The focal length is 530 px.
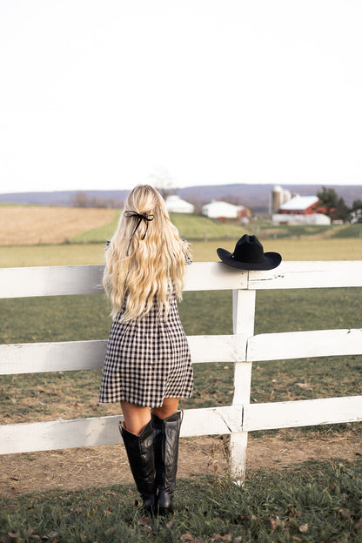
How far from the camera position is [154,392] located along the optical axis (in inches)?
124

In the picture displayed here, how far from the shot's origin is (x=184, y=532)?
9.81 ft

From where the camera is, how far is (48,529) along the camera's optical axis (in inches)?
119

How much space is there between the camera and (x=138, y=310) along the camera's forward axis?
3143mm

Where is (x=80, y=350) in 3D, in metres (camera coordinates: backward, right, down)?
(-3.62, -0.68, 0.53)

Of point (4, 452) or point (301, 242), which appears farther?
point (301, 242)

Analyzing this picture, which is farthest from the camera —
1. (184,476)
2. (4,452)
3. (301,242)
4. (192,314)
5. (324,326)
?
(301,242)

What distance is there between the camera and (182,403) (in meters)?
6.34

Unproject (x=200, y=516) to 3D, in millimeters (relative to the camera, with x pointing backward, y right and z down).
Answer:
(-3133, 115, 1439)

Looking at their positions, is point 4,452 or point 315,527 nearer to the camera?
point 315,527

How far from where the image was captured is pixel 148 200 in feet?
10.5

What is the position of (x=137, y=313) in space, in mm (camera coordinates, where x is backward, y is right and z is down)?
(-3123, -252, 247)

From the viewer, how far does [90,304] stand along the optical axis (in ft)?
54.9

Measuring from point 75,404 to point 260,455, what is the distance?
98.3 inches

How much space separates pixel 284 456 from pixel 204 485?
3.23 feet

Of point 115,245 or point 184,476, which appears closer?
point 115,245

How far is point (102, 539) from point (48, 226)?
51.2m

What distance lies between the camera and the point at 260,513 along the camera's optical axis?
3.16 metres

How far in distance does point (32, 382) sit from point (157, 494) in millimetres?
4418

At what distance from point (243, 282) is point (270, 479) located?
60.3 inches

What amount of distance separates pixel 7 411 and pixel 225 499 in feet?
11.3

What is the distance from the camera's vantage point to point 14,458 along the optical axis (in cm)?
480

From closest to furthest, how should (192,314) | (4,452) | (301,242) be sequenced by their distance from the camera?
(4,452) < (192,314) < (301,242)
